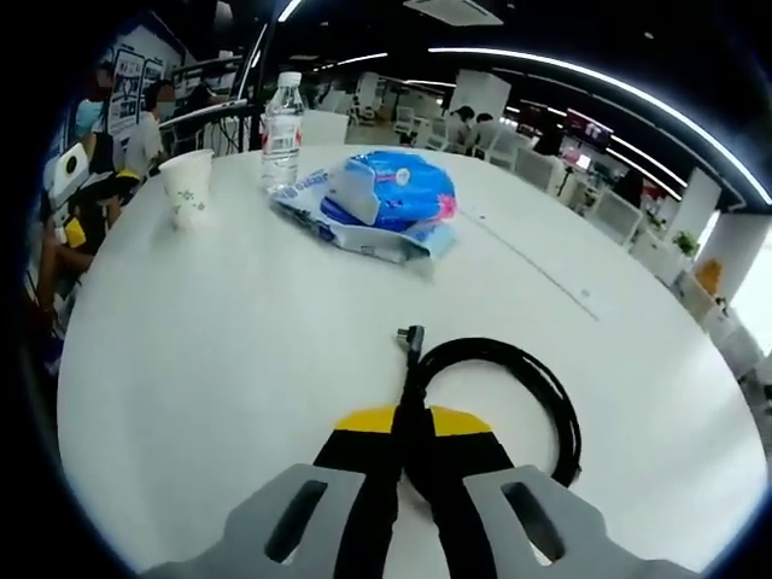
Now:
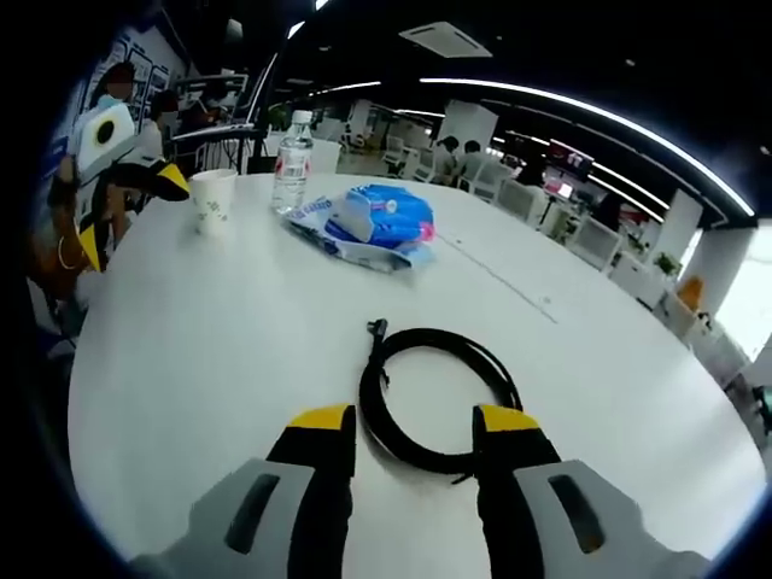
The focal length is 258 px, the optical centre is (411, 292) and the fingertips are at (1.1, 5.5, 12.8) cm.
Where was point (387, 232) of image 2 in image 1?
[397, 210]
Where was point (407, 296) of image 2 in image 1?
[424, 291]
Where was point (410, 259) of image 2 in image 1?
[427, 246]
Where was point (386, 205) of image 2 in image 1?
[396, 176]
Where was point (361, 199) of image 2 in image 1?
[363, 170]
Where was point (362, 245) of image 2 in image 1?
[366, 229]
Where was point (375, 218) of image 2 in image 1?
[381, 194]
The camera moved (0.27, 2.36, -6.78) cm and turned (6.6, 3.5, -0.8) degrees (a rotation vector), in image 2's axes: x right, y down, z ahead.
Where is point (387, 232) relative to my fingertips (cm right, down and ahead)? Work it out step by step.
Match in image 1: (397, 210)
Lens distortion: small
Without the rotation = (397, 210) rotated by (-6.6, -3.5, 0.8) degrees = (383, 241)
Disparity in y = 241 - 232 = 9 px, too small to triangulate
Estimated depth: about 32.4 cm
Right of the camera: about -3.0 cm
Down from the camera: about -7.7 cm
From the fingertips = (right, down, depth) - fingertips = (-3.0, -7.7, 32.4) - (1.1, 5.5, 12.8) = (-4.1, -13.2, 19.6) cm
Between the fingers? no
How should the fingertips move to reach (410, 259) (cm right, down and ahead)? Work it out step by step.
Match in image 1: (427, 246)
Lens distortion: small
Without the rotation = (427, 246) rotated by (-6.6, -3.5, 0.8) degrees = (412, 276)
Disparity in y = 276 - 259 = 17 px
Pixels from centre = 276 - 292 = -16 px
Depth = (focal length * move down - pixels from centre * move ahead) / disparity = (258 * 2.36 - (-16) * (-6.78)) / 17 = (608.88 - 108.48) / 17 = 500.4 / 17 = 29.4 cm
Right of the camera = (x - centre x) * depth / focal length = (410 - 411) * 29.4 / 258 = -0.1 cm
Down from the camera = (y - centre y) * depth / focal length = (259 - 292) * 29.4 / 258 = -3.8 cm
From the fingertips = (right, down, depth) - fingertips = (-0.1, -3.8, 29.4) - (1.1, 5.5, 12.8) = (-1.2, -9.3, 16.6) cm
Between the fingers? no
